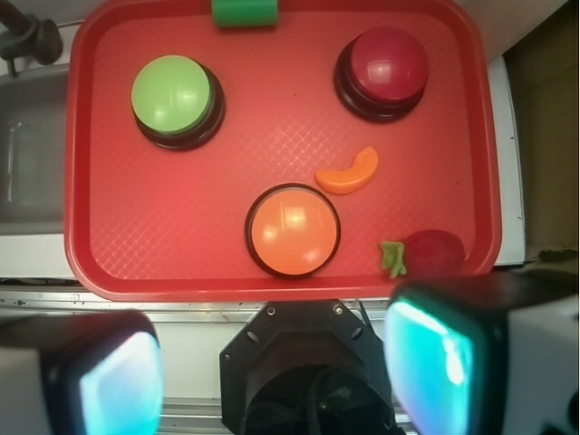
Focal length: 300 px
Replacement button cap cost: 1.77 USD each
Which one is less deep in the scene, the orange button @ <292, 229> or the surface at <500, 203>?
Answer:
Between the surface at <500, 203> and the orange button @ <292, 229>, the nearer to the camera turns out to be the orange button @ <292, 229>.
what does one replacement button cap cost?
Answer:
A replacement button cap costs 1.77 USD.
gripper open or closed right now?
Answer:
The gripper is open.
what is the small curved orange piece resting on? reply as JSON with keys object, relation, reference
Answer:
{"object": "curved orange piece", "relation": "on", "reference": "red tray"}
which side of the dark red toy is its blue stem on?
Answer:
Stem is green, on the left.
